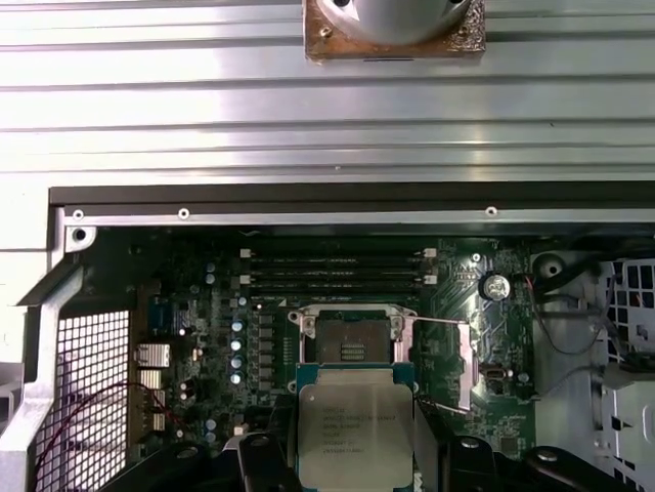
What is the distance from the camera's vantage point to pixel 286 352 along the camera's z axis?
324 millimetres

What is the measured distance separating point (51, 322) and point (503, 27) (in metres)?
0.404

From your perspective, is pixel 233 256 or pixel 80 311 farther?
pixel 233 256

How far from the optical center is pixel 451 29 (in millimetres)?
348

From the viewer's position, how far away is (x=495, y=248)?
1.065 feet

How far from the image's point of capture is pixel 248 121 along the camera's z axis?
0.360m

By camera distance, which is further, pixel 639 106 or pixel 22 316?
pixel 639 106

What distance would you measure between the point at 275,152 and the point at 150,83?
13.4 centimetres

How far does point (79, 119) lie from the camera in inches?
14.55

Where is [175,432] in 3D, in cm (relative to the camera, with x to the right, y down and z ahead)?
(-11.8, 14.2, 31.6)

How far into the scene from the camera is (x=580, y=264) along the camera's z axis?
1.099ft

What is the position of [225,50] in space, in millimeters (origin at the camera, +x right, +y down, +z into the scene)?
(-91, -182, 365)

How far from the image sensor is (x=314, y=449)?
149 millimetres

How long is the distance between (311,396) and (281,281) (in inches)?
7.16

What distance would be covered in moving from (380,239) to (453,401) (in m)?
0.140

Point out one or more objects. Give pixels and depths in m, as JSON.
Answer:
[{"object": "cpu", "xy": [355, 424], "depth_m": 0.150}]

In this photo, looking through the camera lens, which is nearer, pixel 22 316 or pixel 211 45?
pixel 22 316

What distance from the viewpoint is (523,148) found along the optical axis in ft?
1.143
